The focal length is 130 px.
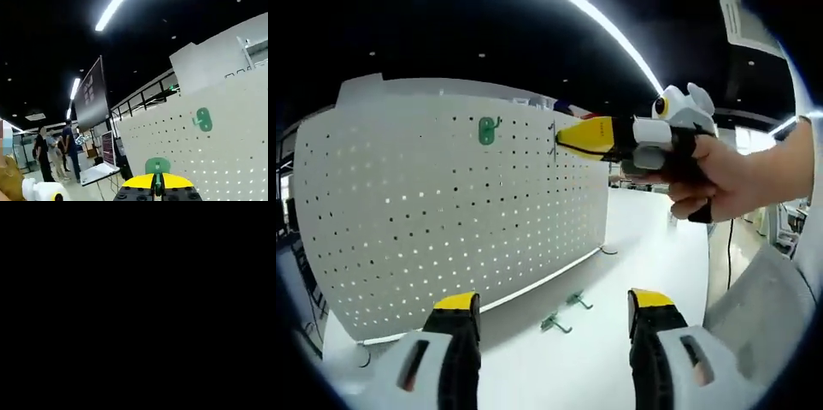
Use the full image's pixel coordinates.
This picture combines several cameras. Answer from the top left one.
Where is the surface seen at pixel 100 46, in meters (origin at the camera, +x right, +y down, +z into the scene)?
(-0.731, -1.126, 2.459)

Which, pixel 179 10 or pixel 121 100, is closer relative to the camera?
pixel 179 10

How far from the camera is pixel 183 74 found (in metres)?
2.800

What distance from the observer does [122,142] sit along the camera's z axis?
0.474 meters

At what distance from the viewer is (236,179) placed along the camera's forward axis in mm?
142

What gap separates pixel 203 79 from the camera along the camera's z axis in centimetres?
241.9

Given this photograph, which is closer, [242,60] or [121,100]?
[242,60]

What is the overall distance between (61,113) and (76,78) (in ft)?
10.228

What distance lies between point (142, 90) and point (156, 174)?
4.464m

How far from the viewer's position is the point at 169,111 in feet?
0.901

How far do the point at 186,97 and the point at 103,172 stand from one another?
0.746 metres

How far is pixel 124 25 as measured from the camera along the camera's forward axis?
2.046 meters

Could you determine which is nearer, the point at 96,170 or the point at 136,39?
the point at 96,170

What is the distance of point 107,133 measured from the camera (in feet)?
2.878

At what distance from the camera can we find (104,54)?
106.31 inches

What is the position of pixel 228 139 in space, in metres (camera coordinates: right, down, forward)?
(0.158, 0.063, 0.167)

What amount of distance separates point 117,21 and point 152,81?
2.633m
